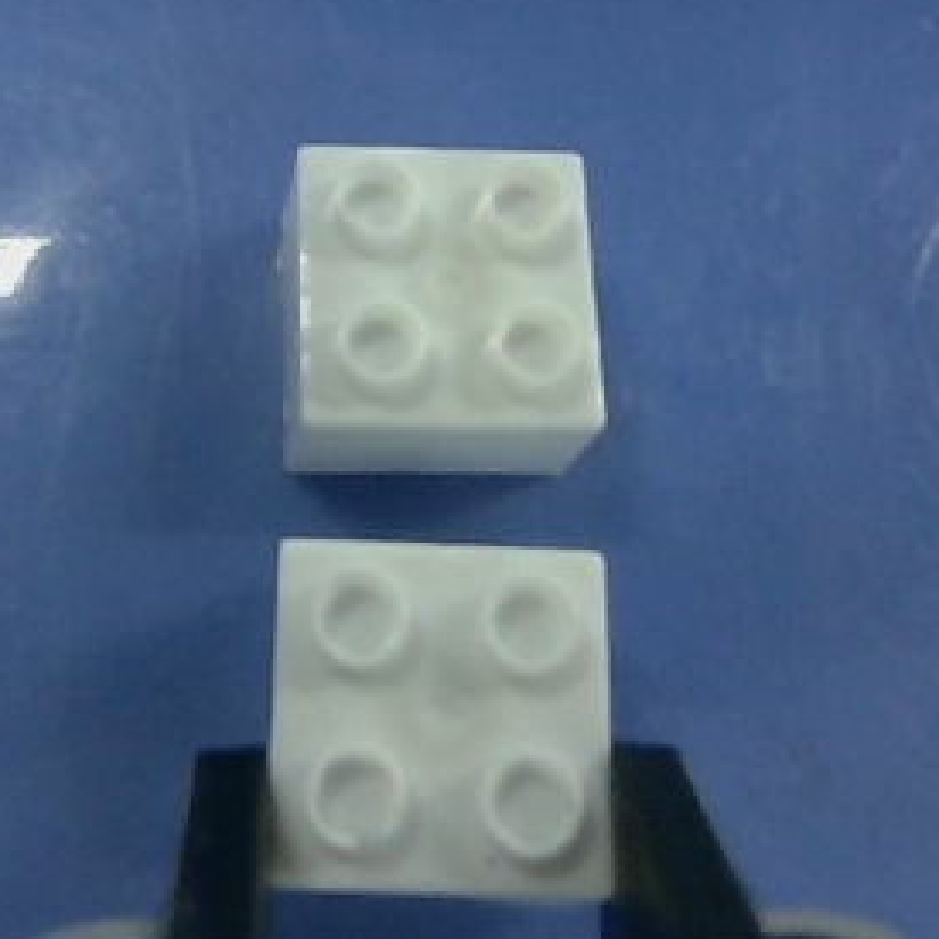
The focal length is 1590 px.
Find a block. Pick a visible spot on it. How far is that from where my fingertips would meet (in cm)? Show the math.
Where the fingertips would meet: at (434, 848), depth ≈ 16.0 cm
Block: at (435, 752), depth ≈ 14.7 cm
Ahead = object depth - fingertip depth = 14.7 - 16.0 = -1.3 cm
Right of the fingertips ≈ -0.1 cm
Down from the fingertips ≈ -1.4 cm
Straight-line distance = √(ahead² + right² + down²) = √((-1.3)² + (-0.1)² + (-1.4)²) = 1.9 cm
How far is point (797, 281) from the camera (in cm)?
19.8
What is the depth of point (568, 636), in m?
0.148
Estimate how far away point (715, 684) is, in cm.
17.8
